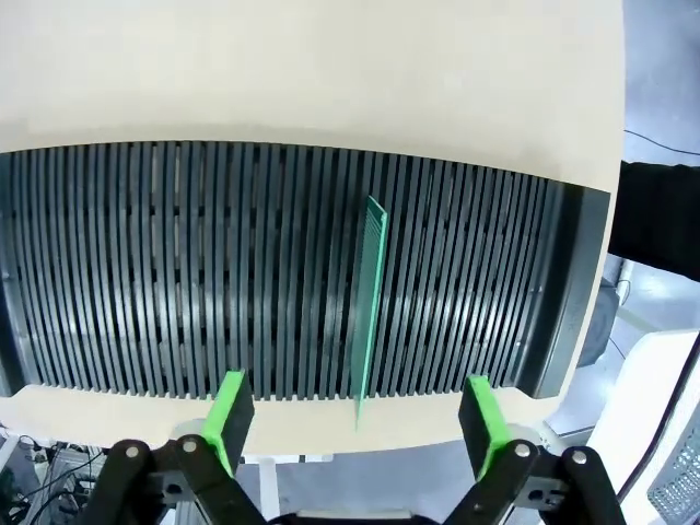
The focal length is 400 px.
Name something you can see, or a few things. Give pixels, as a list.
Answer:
- board (372,296)

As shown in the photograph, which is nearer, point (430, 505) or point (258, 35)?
point (258, 35)

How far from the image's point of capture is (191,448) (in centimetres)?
8.9

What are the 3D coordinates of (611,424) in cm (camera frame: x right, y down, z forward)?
(36.6, 21.3, 43.3)

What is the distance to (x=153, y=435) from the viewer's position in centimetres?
28.5

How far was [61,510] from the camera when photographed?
0.990 meters

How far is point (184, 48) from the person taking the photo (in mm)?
210

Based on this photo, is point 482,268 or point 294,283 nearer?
point 294,283

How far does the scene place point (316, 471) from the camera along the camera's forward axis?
1.474 meters

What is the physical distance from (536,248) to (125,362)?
316 mm

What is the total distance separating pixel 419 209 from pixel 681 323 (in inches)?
98.34

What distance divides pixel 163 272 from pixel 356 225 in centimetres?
12.8

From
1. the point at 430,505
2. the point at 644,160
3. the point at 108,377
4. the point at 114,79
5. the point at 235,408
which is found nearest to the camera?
the point at 235,408

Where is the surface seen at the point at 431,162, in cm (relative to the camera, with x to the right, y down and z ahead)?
(5.3, -7.2, 24.6)

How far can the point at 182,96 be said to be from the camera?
0.721 ft

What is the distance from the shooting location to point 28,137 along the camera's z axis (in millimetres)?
199

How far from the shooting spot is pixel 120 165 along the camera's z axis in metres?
0.205

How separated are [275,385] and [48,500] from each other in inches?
58.71
